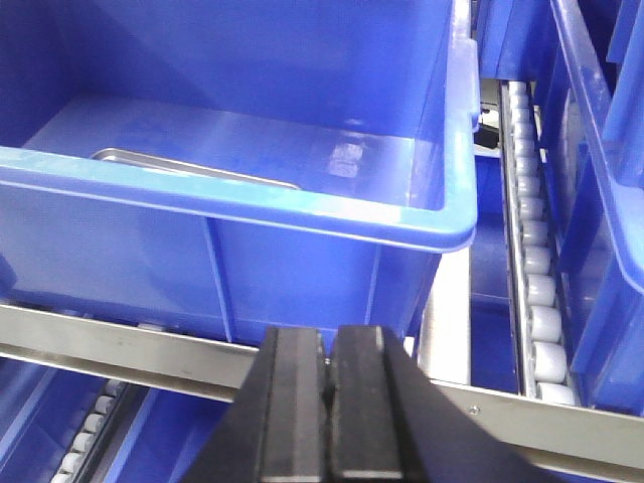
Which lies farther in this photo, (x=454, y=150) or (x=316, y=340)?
(x=454, y=150)

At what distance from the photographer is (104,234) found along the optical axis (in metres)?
0.32

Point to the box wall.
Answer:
(190, 169)

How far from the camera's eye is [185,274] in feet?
1.10

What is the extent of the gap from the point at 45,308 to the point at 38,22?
1.099 ft

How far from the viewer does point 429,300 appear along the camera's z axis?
0.41 metres

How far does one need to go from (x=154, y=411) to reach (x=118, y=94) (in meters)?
0.46

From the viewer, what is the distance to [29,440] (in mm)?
748

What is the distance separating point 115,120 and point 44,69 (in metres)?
0.09

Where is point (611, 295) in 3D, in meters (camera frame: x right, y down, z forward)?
(0.184, 0.045, 0.319)

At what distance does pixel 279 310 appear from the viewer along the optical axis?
0.35m

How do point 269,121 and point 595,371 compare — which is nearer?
point 595,371

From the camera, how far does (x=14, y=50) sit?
0.53 meters

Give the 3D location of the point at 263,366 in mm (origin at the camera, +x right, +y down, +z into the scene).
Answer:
(-12, 28, 99)

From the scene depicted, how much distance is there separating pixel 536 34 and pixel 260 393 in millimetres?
664

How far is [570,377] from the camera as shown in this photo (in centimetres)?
38.2

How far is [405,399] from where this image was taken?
84mm

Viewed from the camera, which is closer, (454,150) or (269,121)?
(454,150)
